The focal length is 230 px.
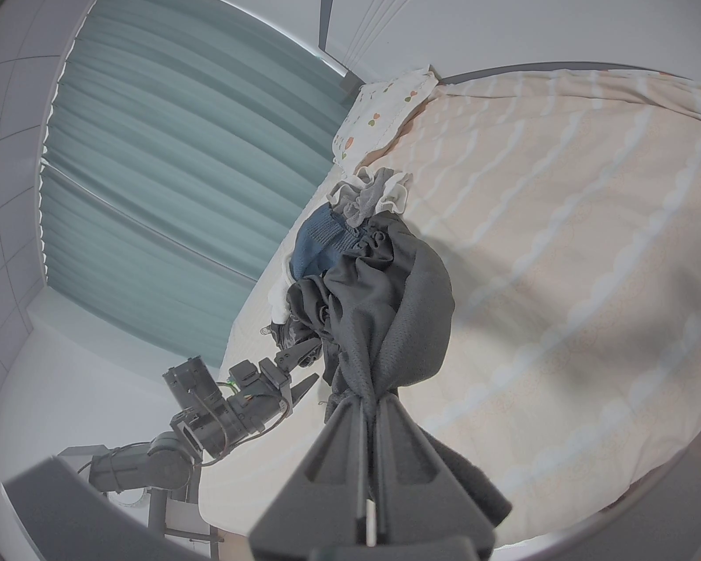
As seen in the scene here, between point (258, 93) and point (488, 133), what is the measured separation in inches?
60.11

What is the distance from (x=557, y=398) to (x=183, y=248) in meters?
2.242

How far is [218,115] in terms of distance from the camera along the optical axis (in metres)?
1.171

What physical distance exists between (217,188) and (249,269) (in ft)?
2.397

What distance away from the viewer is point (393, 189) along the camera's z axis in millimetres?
414

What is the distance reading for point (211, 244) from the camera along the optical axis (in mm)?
1710

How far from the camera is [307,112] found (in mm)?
1292

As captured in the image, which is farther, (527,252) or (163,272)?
(163,272)

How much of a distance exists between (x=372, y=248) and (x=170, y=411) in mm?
3185

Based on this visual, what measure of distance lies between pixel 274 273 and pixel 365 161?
2.548 ft

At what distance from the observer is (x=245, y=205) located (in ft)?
5.178

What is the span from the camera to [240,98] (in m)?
1.139

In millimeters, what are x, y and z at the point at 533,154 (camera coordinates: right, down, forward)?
(230, -160, 213)

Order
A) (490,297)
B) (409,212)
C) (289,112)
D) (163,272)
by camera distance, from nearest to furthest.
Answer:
(490,297) → (409,212) → (289,112) → (163,272)

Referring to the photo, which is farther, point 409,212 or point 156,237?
point 156,237

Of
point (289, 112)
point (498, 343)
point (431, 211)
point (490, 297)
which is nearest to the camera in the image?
point (498, 343)

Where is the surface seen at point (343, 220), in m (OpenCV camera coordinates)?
(-0.015, -0.127, 0.471)

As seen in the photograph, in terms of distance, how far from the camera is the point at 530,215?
0.646 feet

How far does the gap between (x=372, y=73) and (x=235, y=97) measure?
3.179 ft

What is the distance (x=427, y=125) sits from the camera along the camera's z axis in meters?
0.483

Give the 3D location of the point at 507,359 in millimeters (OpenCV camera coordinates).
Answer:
(136, 69, 166)

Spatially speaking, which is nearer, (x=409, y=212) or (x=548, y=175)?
(x=548, y=175)

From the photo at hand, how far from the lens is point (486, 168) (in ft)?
0.901
